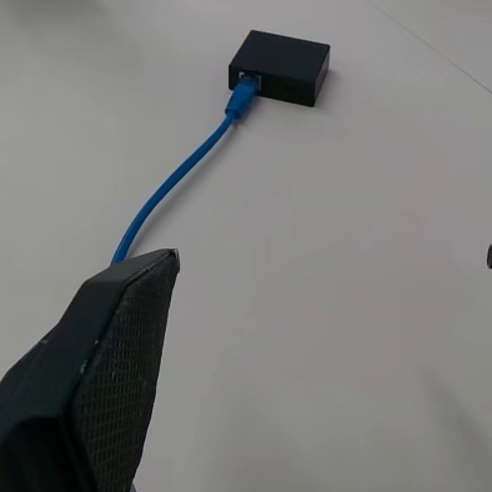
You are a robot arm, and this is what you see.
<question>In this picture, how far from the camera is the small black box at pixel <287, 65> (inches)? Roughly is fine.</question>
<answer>roughly 11 in</answer>
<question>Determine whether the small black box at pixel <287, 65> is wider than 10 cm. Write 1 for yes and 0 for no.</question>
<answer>0</answer>
